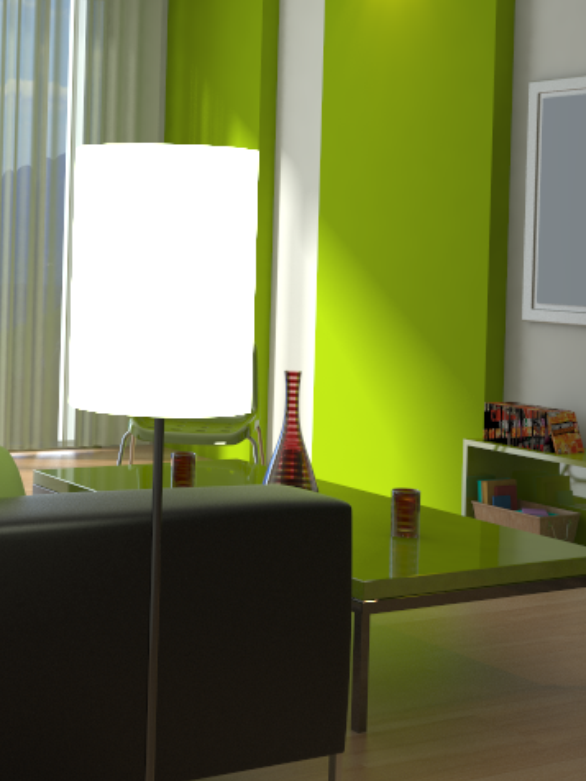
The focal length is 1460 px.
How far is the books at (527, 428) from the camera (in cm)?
546.6
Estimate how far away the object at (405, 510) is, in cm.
385.5
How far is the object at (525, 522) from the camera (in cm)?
548.4
